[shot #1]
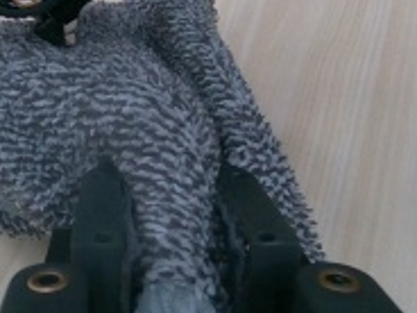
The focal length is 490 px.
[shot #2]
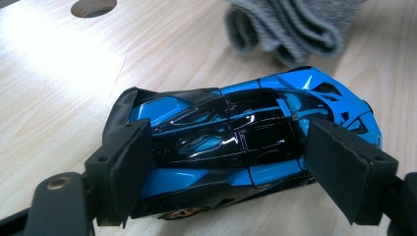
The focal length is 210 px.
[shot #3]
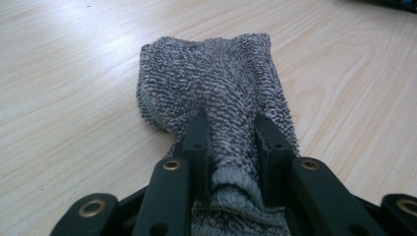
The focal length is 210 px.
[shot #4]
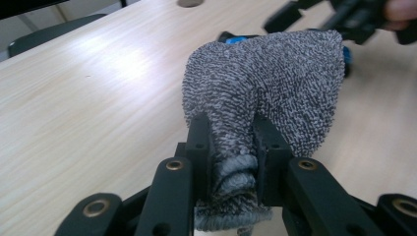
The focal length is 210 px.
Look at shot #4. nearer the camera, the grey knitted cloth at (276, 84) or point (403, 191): the grey knitted cloth at (276, 84)
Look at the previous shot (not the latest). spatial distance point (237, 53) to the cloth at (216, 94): 4.9 cm
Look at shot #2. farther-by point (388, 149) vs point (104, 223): 6.8 cm
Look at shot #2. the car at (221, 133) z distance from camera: 9.1 cm
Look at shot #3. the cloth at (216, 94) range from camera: 9.3 cm
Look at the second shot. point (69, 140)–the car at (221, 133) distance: 10.9 cm
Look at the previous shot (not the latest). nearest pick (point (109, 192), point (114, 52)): point (109, 192)
